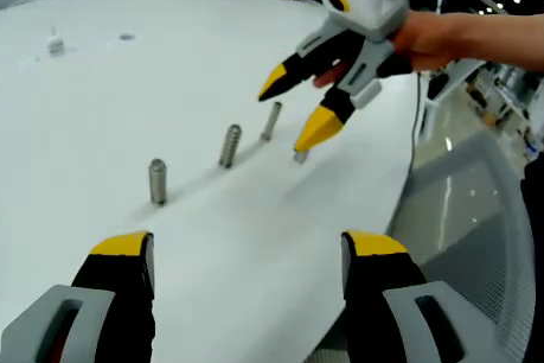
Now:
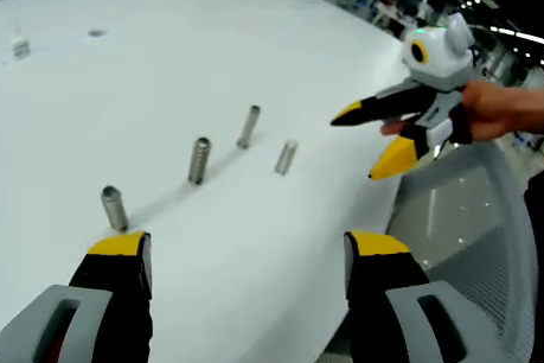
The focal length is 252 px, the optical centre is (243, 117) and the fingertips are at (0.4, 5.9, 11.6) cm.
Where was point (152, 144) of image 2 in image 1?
[185, 132]
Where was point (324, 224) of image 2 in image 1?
[338, 215]
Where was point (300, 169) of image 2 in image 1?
[317, 160]
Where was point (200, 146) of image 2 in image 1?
[233, 131]
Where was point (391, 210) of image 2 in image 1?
[398, 203]
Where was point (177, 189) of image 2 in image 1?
[209, 170]
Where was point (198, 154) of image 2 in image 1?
[230, 139]
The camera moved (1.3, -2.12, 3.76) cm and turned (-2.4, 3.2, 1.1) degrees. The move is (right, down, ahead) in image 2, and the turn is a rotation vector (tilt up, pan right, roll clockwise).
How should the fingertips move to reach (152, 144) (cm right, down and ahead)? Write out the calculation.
Match in image 1: (185, 132)
Lens distortion: small
Corrected for the turn = (185, 132) rotated by (2.4, -3.2, -1.1) degrees = (170, 123)
Parallax in y = 123 - 144 = -21 px
Pixels from centre = 123 - 117 = 6 px
Depth = (focal length * move down - pixels from centre * move ahead) / parallax = (252 * (-2.12) - 6 * 3.76) / (-21) = (-534.24 - 22.56) / (-21) = -556.8 / (-21) = 26.5 cm
Right of the camera ~ -10.1 cm
Down from the camera ~ 2.9 cm
Offset = (right, down, depth) - fingertips = (-10.1, 2.9, 26.5) - (0.4, 5.9, 11.6) = (-10.5, -3.0, 14.9) cm
Between the fingers? no
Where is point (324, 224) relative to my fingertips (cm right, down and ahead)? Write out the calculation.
Match in image 1: (338, 215)
Lens distortion: too large to triangulate
Estimated depth ~ 24.3 cm
Right of the camera ~ 8.6 cm
Down from the camera ~ 11.5 cm
Offset = (right, down, depth) - fingertips = (8.6, 11.5, 24.3) - (0.4, 5.9, 11.6) = (8.2, 5.6, 12.7) cm
Between the fingers? no
